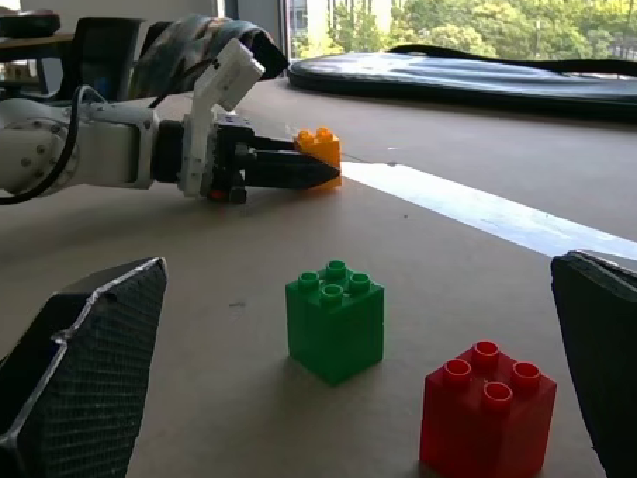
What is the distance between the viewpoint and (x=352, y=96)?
2.472 ft

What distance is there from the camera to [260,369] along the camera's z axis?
25.1 centimetres

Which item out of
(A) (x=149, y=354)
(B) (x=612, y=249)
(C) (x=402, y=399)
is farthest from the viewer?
(B) (x=612, y=249)

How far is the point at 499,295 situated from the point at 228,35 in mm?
809

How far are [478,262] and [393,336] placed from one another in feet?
0.291

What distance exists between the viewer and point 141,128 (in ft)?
1.232

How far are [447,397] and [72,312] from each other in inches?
5.30

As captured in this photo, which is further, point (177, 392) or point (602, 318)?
point (177, 392)

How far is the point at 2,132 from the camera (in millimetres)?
333

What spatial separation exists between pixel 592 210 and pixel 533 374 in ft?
0.819

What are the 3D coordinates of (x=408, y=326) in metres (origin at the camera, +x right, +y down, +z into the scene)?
(0.044, 0.043, 0.275)

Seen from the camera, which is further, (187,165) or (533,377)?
(187,165)

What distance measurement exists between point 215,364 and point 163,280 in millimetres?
161

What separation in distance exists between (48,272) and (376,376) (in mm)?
197

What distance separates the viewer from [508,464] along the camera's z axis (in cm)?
17.5

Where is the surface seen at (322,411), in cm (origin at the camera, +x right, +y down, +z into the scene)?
(0.2, 6.9, 22.7)

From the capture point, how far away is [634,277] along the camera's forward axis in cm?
8.1

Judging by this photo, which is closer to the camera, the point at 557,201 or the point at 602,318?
the point at 602,318

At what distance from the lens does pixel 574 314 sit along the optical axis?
92 millimetres

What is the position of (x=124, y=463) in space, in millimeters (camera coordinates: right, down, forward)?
(-28, 32, 81)

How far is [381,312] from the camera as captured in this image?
0.241 metres

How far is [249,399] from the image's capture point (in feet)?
0.766

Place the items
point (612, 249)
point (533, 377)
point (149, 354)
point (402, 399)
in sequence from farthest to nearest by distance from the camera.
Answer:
1. point (612, 249)
2. point (402, 399)
3. point (533, 377)
4. point (149, 354)
